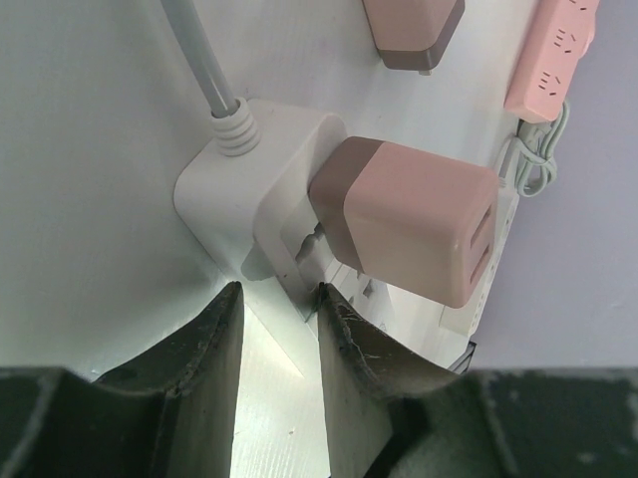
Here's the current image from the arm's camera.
Query: Compare the depth of the point at (x=376, y=376) and the point at (x=454, y=301); which is closer to the camera? Reply in plain English.
Result: That's the point at (x=376, y=376).
Query: Looking at this photo, would you say the point at (x=482, y=318) is nearer to the camera than the point at (x=398, y=218)?
Result: no
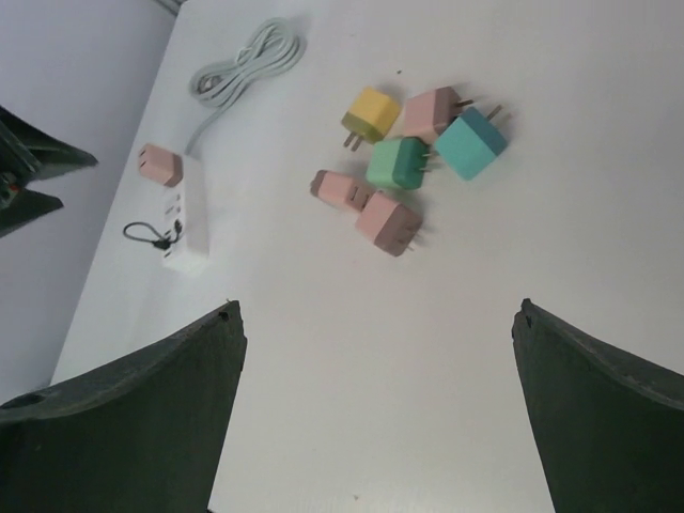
Query: Compare the depth of the point at (x=299, y=280) and the point at (x=636, y=485); which is closer to the camera? Reply in plain English.
Result: That's the point at (x=636, y=485).
Query: Looking at this photo, would you say the point at (x=678, y=463) is nearer to the camera than the point at (x=513, y=77)?
Result: yes
